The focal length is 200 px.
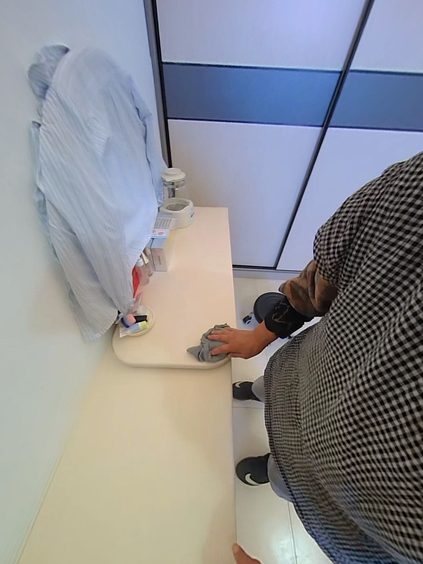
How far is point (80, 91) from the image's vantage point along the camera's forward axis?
0.42m

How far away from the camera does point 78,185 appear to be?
38.8 centimetres

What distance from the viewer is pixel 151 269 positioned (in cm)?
82.3

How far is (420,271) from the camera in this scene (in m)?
0.17

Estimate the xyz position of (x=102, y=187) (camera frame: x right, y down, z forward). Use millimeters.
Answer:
(-237, -207, 438)

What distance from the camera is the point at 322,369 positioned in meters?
0.26

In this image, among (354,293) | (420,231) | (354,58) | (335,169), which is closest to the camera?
(420,231)

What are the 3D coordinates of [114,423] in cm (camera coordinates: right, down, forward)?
(-24.3, 35.4, 50.2)

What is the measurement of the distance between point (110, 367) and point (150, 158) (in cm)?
82.4

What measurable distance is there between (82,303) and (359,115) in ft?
5.54

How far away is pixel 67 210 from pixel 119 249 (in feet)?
0.46

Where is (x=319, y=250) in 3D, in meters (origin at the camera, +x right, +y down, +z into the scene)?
(0.149, -0.044, 0.277)

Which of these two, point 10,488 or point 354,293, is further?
point 10,488

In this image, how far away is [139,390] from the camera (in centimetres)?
56.6

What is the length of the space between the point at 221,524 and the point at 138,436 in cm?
24.6

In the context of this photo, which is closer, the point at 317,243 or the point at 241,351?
the point at 317,243

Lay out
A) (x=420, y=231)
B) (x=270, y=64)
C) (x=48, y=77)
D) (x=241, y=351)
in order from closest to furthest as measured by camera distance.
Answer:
(x=420, y=231)
(x=48, y=77)
(x=241, y=351)
(x=270, y=64)

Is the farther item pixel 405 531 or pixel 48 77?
pixel 48 77

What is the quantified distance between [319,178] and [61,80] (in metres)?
1.49

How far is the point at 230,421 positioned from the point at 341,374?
434mm

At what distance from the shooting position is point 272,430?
52.4 cm

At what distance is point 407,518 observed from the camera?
0.538 ft

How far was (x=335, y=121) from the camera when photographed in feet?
3.71
